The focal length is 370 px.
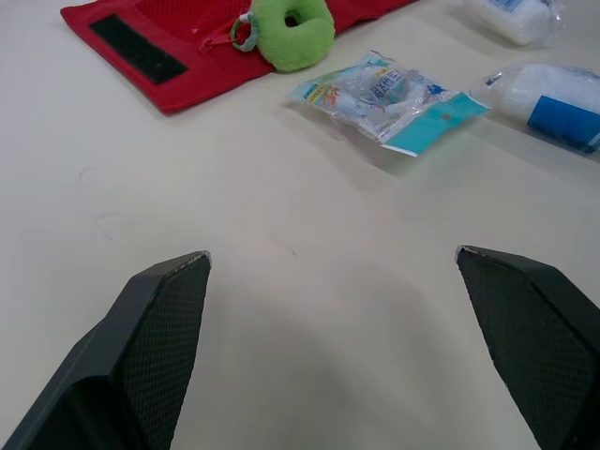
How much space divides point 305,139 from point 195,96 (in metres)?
0.070

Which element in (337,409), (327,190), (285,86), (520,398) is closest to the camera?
(520,398)

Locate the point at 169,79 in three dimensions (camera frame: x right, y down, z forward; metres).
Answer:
(-0.078, -0.086, 0.217)

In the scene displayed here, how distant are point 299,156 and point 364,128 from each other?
1.36 inches

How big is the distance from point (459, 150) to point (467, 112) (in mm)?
20

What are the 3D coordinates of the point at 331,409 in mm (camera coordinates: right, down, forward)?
(9, 53, 106)

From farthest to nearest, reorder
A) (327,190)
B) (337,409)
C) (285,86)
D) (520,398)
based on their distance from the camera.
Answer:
1. (285,86)
2. (327,190)
3. (337,409)
4. (520,398)

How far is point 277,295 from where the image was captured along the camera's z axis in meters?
0.130

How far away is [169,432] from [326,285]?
76 millimetres

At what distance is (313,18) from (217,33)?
6.3cm

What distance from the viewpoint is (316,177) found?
17.7 cm

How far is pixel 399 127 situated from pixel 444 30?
143mm

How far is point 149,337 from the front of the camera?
0.064m

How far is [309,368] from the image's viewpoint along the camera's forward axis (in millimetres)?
113

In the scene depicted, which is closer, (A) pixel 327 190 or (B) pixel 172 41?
(A) pixel 327 190

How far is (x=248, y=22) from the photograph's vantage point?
0.741 ft

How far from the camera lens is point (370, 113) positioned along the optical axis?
0.618ft

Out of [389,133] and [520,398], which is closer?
[520,398]

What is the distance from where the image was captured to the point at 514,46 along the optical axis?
25.2cm

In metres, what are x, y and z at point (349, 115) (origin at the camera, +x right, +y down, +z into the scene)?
(0.025, -0.056, 0.190)

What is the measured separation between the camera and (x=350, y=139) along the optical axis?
0.195 m

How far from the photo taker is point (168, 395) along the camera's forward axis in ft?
0.229

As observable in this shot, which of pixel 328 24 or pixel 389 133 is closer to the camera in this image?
pixel 389 133
